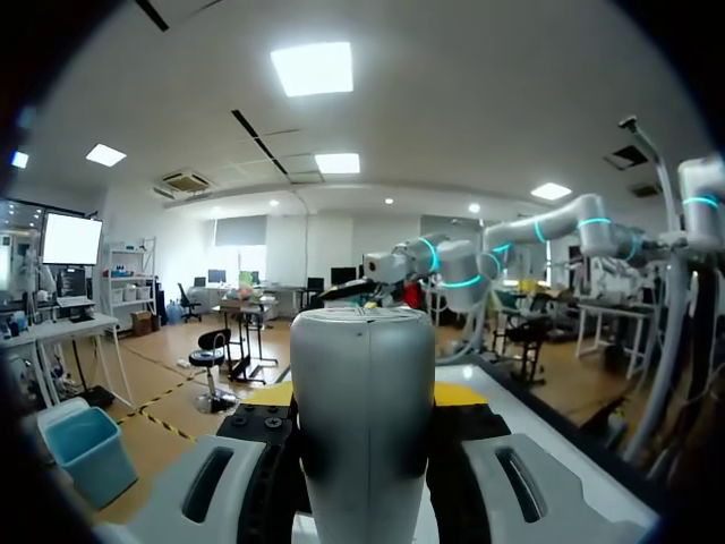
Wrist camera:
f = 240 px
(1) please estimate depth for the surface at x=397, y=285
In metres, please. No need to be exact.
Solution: 0.6
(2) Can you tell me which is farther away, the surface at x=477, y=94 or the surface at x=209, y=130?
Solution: surface at x=209, y=130
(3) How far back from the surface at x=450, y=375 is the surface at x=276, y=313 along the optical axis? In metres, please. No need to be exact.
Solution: 4.1
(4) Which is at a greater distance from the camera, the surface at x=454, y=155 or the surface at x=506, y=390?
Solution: surface at x=454, y=155
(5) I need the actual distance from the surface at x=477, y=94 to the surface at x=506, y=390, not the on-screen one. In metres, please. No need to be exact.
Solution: 2.2
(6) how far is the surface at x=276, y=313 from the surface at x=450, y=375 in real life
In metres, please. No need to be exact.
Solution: 4.7
